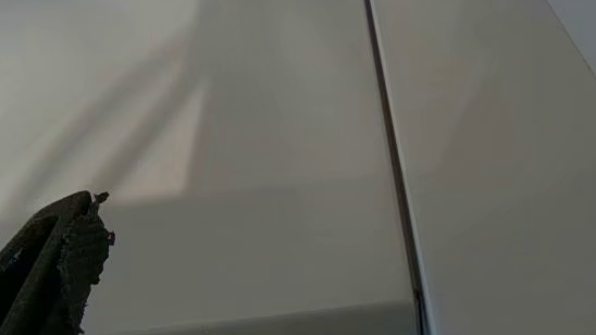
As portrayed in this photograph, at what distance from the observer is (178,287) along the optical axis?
0.194 meters

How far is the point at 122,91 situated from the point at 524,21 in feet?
0.542

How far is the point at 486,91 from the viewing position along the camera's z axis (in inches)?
9.80

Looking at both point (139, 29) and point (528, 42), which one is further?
point (139, 29)

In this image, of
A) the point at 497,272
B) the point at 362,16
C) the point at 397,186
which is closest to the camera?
the point at 497,272

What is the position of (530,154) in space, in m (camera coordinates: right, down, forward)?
(0.072, -0.004, 0.217)

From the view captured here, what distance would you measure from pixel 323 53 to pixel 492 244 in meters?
0.130

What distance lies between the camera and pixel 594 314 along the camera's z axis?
0.163 meters

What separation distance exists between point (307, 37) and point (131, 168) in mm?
102

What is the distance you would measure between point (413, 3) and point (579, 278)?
0.173m

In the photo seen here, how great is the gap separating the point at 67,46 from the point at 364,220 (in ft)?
0.649

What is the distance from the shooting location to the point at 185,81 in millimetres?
291

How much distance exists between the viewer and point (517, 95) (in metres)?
0.243

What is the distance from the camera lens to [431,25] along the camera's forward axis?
0.294 m

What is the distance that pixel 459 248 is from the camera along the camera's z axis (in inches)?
7.43

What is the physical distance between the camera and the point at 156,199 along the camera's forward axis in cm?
22.9

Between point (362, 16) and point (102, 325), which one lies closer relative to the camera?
point (102, 325)

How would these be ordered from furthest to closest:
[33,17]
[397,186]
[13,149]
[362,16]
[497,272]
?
[33,17], [362,16], [13,149], [397,186], [497,272]

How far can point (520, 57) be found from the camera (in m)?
0.262

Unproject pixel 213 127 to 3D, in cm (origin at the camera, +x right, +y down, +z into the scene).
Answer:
(-3.1, -1.4, 25.9)

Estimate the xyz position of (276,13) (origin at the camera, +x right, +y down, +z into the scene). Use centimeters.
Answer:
(-1.0, -7.0, 33.0)

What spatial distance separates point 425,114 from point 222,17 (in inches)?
5.19

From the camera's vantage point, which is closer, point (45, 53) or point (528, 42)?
point (528, 42)
